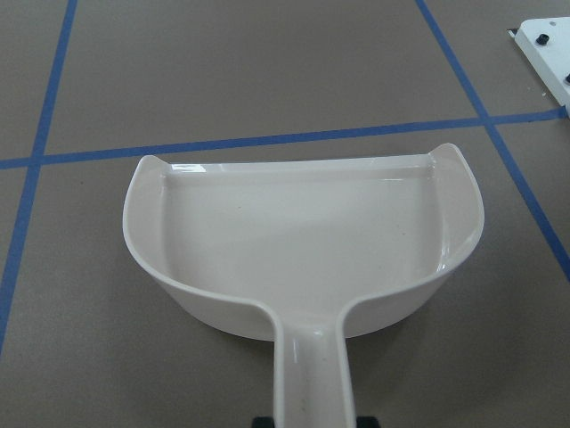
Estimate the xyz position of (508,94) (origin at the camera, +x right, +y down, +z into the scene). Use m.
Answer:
(0.214, -0.117, 0.396)

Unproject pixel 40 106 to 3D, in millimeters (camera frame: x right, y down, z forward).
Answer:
(-224, -100, 378)

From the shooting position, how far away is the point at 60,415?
0.241m

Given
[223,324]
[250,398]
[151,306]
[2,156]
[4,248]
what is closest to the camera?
[223,324]

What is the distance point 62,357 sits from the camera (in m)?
0.259

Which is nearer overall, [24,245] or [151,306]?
[151,306]

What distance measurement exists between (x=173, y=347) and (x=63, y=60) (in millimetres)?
320

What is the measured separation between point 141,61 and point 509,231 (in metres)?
0.369

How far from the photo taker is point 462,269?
0.971 ft

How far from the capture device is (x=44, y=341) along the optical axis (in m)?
0.264

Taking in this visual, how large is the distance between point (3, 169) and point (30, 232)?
72mm

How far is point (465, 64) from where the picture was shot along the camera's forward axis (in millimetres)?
419

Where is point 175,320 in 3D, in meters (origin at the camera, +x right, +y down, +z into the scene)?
(-0.072, 0.069, 0.273)

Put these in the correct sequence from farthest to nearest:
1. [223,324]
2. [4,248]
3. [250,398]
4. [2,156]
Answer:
[2,156]
[4,248]
[250,398]
[223,324]

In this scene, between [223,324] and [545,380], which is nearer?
[223,324]

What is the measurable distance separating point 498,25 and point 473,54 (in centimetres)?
6.7

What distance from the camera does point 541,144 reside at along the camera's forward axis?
0.362 metres

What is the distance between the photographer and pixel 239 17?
457mm

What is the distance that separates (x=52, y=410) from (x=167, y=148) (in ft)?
0.682

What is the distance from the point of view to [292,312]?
26.8 cm

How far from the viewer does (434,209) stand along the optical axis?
11.45 inches

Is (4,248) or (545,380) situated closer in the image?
(545,380)

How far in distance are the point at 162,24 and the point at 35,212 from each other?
250 millimetres
